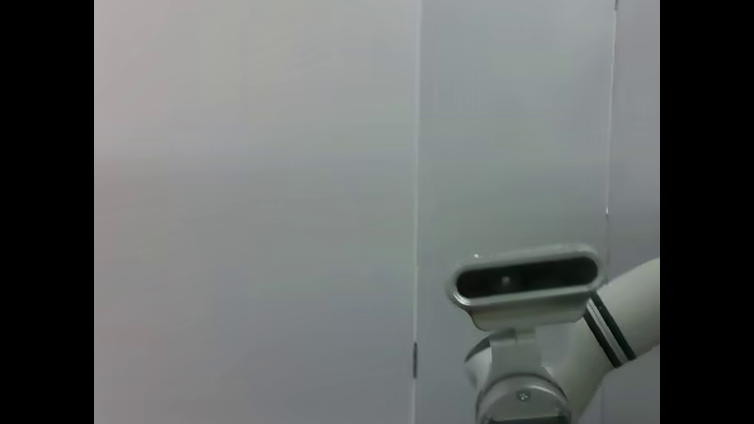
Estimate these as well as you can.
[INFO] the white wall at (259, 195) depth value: 898 mm
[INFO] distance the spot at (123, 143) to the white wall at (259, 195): 164 mm
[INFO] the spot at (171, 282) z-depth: 888 mm
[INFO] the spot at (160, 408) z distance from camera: 876 mm
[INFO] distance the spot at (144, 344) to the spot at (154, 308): 43 mm
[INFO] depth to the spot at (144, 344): 881 mm
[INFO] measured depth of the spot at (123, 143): 903 mm
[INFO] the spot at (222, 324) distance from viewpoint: 885 mm
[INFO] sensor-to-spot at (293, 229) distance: 895 mm
